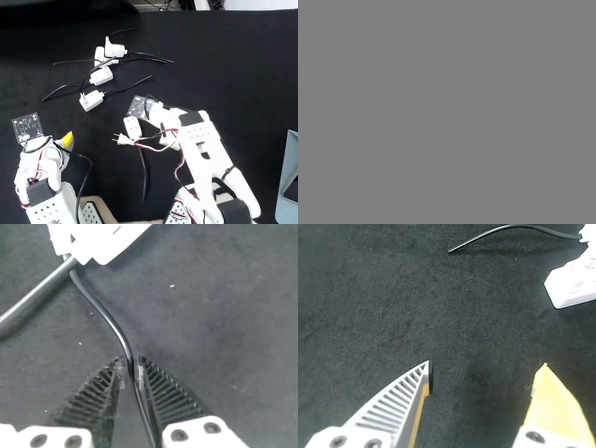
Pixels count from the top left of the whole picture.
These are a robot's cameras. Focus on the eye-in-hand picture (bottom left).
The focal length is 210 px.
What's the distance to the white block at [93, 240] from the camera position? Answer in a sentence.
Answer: The scene depth at the white block at [93, 240] is 126 millimetres.
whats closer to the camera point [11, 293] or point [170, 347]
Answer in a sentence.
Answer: In the comparison between point [11, 293] and point [170, 347], the closer to the camera is point [11, 293].
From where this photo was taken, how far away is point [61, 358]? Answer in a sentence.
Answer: From where the picture was taken, point [61, 358] is about 148 millimetres away.
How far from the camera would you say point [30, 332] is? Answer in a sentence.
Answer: The range from the camera to point [30, 332] is 139 millimetres.
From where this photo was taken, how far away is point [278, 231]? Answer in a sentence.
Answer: The range from the camera to point [278, 231] is 147 millimetres.
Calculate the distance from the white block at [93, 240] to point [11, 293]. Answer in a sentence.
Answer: The white block at [93, 240] and point [11, 293] sit about 59 millimetres from each other.
